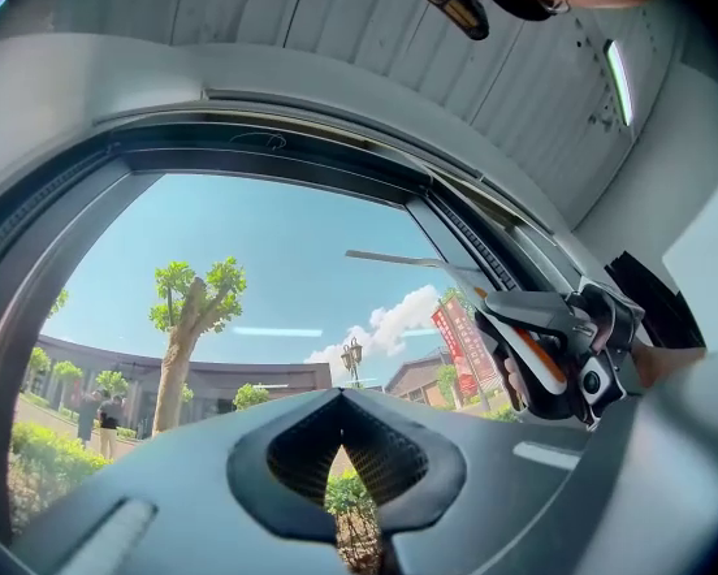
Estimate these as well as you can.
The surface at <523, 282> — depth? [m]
Close to 0.282 meters.
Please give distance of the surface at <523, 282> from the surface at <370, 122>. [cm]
106.7 centimeters or so.
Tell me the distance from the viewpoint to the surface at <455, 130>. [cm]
That's 107.2 centimeters.
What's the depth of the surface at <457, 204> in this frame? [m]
It's 0.425 meters away.
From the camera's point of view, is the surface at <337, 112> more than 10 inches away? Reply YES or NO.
YES
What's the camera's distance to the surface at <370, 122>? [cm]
The surface at <370, 122> sits about 87.3 centimeters away.
